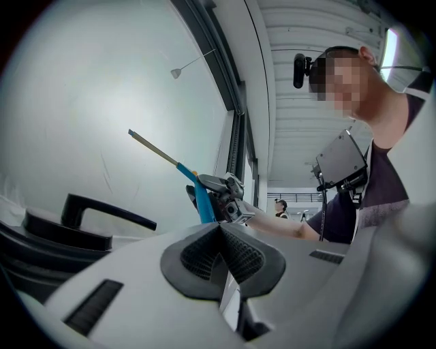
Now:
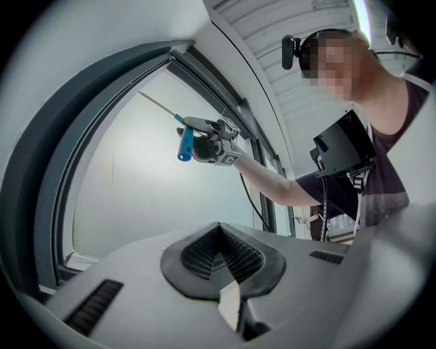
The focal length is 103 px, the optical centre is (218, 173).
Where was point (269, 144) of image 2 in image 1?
[252, 144]
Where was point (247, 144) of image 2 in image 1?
[229, 116]
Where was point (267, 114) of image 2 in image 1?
[261, 109]
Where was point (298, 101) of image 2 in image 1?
[296, 110]
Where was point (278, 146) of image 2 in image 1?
[260, 149]
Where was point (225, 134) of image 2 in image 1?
moved
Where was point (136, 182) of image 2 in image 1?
out of view
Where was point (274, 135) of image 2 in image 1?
[261, 137]
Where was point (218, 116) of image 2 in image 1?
[202, 62]
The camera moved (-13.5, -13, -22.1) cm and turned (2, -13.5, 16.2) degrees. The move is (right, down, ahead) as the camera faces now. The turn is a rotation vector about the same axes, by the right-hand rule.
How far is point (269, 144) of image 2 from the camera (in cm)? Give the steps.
In image 1: (252, 144)
Lens distortion: too large to triangulate
Depth by eye: about 199.0 cm
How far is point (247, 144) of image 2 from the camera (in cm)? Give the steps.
In image 1: (229, 116)
Lens distortion: too large to triangulate
Depth by eye: about 82.6 cm
